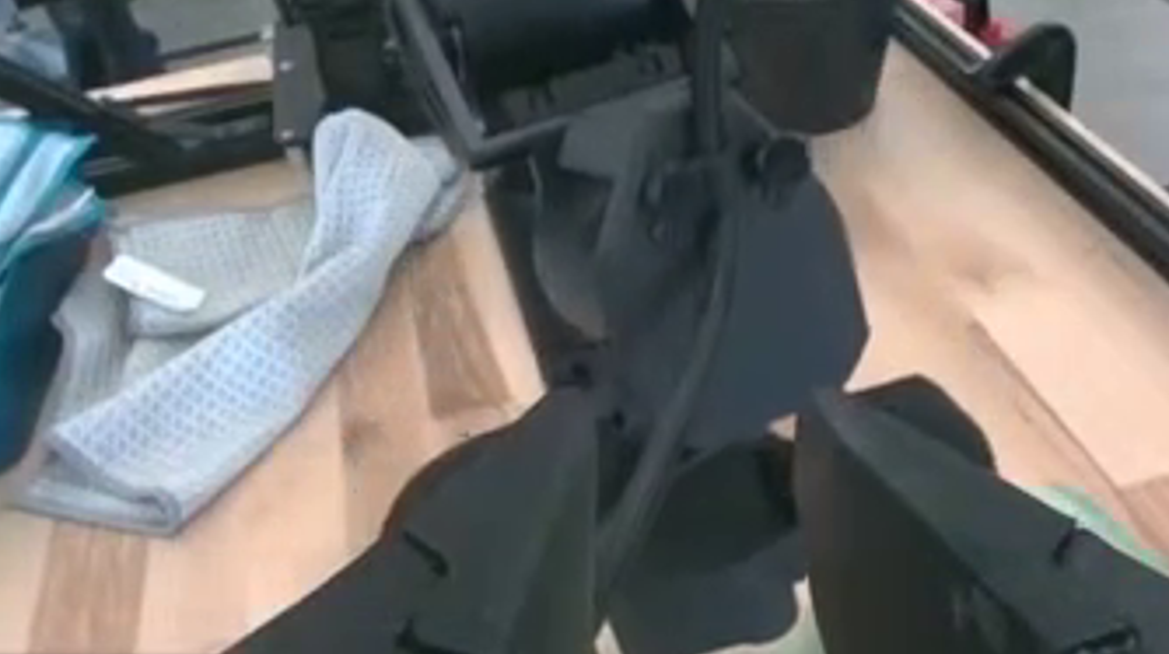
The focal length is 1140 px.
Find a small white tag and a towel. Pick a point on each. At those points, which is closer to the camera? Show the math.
Small white tag: at (134, 278), depth ≈ 60.4 cm
Towel: at (173, 431), depth ≈ 53.2 cm
Compare the depths: 53.2 < 60.4
Answer: towel
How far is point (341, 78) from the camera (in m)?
0.755
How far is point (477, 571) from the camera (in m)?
0.068
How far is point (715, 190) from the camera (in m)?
0.241
